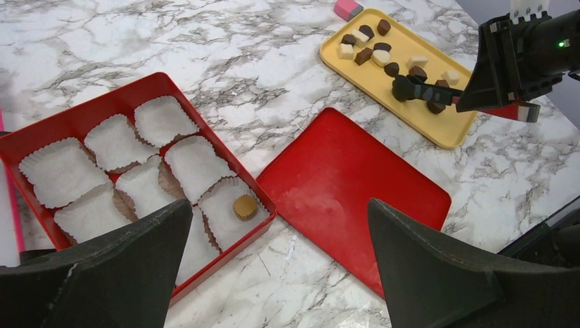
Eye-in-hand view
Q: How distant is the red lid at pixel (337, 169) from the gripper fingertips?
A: 30.9 cm
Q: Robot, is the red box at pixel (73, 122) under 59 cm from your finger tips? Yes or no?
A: yes
